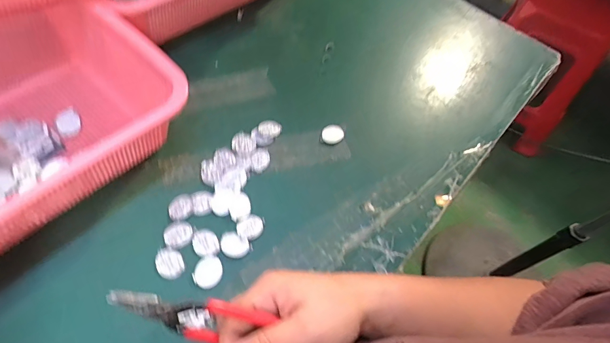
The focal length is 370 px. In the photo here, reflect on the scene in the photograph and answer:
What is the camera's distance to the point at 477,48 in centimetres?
52.0

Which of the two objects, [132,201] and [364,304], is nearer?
[364,304]

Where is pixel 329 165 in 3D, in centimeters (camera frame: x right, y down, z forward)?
(2.7, -0.6, 40.4)

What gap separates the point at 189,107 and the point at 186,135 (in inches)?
1.65

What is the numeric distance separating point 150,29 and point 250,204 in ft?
0.803

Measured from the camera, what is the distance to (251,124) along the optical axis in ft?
1.383

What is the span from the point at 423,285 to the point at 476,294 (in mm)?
50

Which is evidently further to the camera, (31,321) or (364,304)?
(31,321)

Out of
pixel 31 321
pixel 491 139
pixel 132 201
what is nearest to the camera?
pixel 31 321

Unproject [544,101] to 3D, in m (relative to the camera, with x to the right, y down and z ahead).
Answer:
(0.769, -0.223, 1.193)

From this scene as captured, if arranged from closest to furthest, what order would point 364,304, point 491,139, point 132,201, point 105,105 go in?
point 364,304
point 132,201
point 105,105
point 491,139

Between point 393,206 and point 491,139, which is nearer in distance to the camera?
point 393,206

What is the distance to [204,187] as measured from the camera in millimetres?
373

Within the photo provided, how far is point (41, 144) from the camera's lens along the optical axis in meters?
0.378

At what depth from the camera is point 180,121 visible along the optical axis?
1.364 ft

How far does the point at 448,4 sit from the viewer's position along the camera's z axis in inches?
23.22

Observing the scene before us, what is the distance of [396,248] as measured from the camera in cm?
36.6

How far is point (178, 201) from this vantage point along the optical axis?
0.360 m

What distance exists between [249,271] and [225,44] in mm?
300

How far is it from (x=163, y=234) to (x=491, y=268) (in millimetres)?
1056

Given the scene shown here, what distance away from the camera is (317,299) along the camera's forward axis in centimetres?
25.2

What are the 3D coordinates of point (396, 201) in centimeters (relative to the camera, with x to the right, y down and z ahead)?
(9.7, 3.1, 39.3)

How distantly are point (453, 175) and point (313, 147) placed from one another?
0.162m
